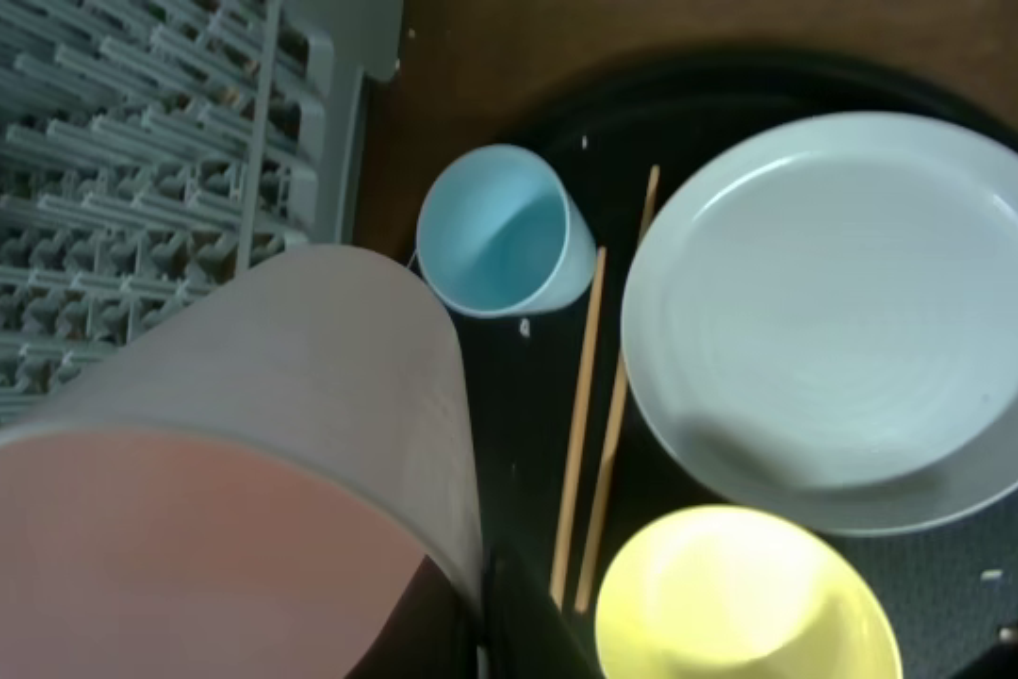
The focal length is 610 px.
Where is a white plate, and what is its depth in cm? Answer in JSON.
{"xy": [854, 304], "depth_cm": 28.4}
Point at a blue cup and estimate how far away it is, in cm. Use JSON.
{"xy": [508, 253], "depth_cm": 35.8}
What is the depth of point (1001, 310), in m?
0.259
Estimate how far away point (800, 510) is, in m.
0.287
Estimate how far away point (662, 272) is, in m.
0.319
